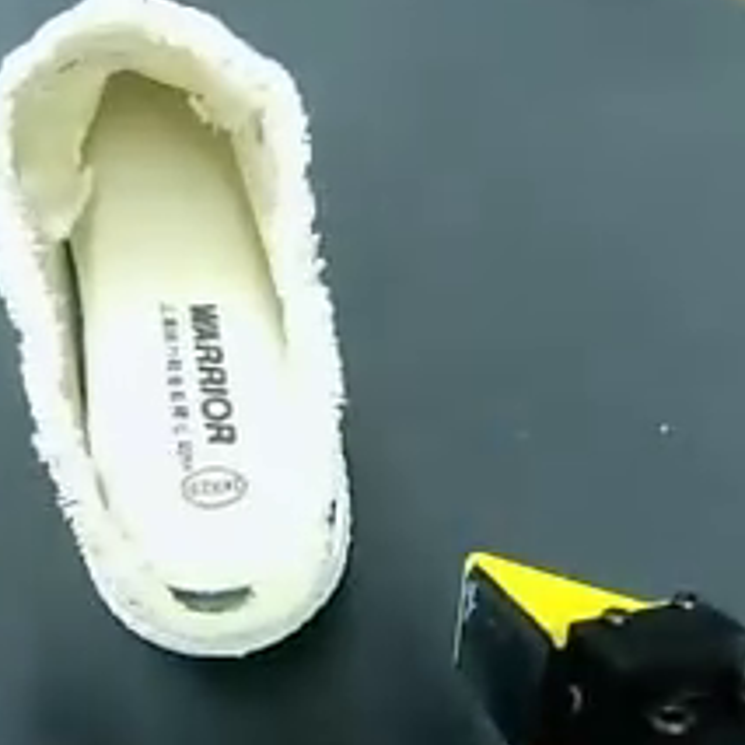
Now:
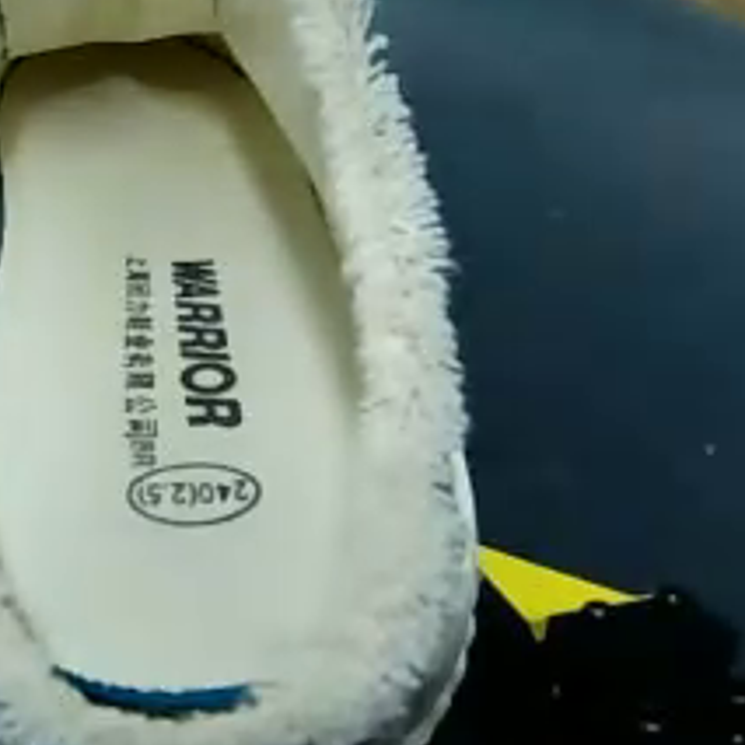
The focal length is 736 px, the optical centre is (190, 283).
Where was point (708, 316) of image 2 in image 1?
[551, 327]
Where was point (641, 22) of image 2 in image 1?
out of view
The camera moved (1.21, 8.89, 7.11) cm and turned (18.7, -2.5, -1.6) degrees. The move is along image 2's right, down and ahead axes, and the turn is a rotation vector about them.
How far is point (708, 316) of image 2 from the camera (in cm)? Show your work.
In image 1: (551, 327)
Lens distortion: too large to triangulate
Estimated depth ~ 15.0 cm
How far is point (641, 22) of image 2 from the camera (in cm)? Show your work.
In image 1: out of view, so can't triangulate
Estimated depth ~ 35.9 cm
